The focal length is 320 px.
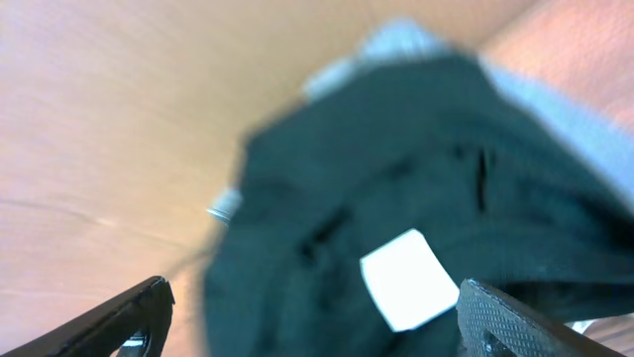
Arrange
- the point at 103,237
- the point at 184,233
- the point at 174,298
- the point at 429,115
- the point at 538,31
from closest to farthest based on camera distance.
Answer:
1. the point at 429,115
2. the point at 538,31
3. the point at 103,237
4. the point at 184,233
5. the point at 174,298

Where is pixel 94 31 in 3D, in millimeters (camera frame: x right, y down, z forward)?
(-155, -103, 225)

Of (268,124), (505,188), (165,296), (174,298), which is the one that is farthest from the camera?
(174,298)

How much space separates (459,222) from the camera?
0.18 meters

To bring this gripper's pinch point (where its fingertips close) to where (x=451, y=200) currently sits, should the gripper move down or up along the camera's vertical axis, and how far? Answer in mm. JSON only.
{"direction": "up", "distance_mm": 22}

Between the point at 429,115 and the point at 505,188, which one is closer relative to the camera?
the point at 505,188

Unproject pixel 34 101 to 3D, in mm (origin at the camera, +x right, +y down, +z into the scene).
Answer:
(-215, -58, 244)

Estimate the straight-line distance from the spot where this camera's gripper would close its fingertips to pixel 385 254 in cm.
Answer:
10.5

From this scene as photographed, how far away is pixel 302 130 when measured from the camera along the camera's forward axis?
25.6cm

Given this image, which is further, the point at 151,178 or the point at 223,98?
the point at 151,178

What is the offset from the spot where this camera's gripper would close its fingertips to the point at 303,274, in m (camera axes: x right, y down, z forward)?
(-0.007, 0.028, 0.115)

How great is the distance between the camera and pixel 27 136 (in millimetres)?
261

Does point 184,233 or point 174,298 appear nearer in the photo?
point 184,233

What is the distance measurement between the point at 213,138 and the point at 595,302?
0.32 meters

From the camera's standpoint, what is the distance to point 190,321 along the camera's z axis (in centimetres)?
42.3

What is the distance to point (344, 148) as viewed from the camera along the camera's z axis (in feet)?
0.76

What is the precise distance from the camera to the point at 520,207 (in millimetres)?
165

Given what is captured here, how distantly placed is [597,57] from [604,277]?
0.24 metres

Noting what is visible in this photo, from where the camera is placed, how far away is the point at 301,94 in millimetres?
329

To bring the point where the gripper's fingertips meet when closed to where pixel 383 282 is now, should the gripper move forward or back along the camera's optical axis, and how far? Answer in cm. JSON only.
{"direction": "forward", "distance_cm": 8.9}

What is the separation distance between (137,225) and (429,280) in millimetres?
345

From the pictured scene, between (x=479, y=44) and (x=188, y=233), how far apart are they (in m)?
0.42

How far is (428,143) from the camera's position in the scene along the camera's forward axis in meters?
0.20

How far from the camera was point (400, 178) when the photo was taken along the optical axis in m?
0.20

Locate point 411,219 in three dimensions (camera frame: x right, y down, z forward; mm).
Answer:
(57, 25, 190)

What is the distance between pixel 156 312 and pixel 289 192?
15.5 cm

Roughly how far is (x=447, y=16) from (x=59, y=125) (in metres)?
0.37
